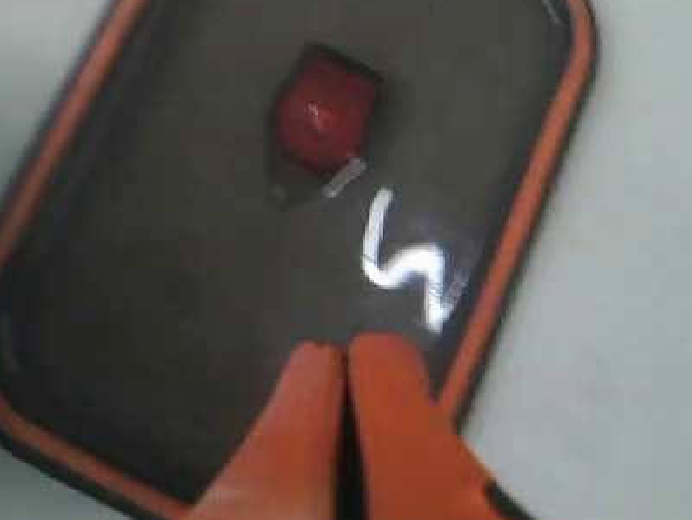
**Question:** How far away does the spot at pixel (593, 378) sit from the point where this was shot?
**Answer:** 28.5 centimetres

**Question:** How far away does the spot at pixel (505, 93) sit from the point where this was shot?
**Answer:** 29.0 centimetres

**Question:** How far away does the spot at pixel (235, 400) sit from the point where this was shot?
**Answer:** 27.1 centimetres

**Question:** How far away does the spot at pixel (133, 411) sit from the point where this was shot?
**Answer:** 26.8 centimetres

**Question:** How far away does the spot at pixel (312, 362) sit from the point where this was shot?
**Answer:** 10.8 centimetres

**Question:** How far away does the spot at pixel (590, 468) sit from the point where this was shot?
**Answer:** 28.1 centimetres

